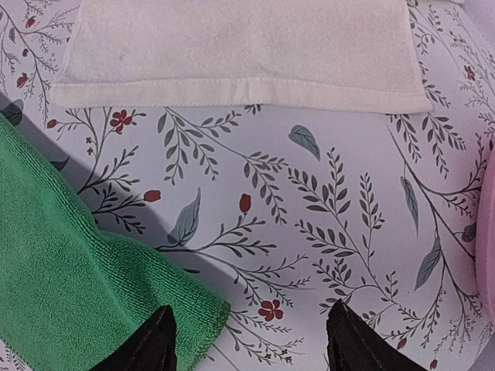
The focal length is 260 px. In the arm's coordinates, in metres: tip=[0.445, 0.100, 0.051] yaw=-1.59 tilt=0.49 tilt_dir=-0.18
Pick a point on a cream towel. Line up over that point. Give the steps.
Cream towel: at (330, 54)
Spot straight below the gripper: (244, 283)
Offset right in the image ~ 0.056 m
Offset up in the image ~ 0.133 m
Image right, in the arm's axes = (cos(yaw), sin(yaw)) = (cos(-1.59), sin(-1.59)) = (-0.019, -1.000)
Image up, in the arm's axes = (-sin(yaw), cos(yaw)) = (1.000, -0.019)
Move = offset right * image right + offset up * image up = 0.056 * (-0.019, -1.000) + 0.133 * (1.000, -0.019) = (0.132, -0.059) m
New position = tip + move = (0.445, 0.100) + (0.132, -0.059) = (0.577, 0.041) m
Length of the move = sqrt(0.132**2 + (-0.059)**2) = 0.145 m
Already lined up (within 0.02 m)? 0.145 >= 0.02, so no
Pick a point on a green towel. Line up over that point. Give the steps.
Green towel: at (80, 285)
Spot straight below the gripper: (244, 283)
Offset right in the image ~ -0.097 m
Offset up in the image ~ -0.004 m
Image right, in the arm's axes = (cos(yaw), sin(yaw)) = (cos(-1.59), sin(-1.59)) = (-0.019, -1.000)
Image up, in the arm's axes = (-sin(yaw), cos(yaw)) = (1.000, -0.019)
Move = offset right * image right + offset up * image up = -0.097 * (-0.019, -1.000) + (-0.004) * (1.000, -0.019) = (-0.002, 0.097) m
New position = tip + move = (0.445, 0.100) + (-0.002, 0.097) = (0.443, 0.197) m
Length of the move = sqrt((-0.002)**2 + 0.097**2) = 0.097 m
Already lined up (within 0.02 m)? 0.097 >= 0.02, so no
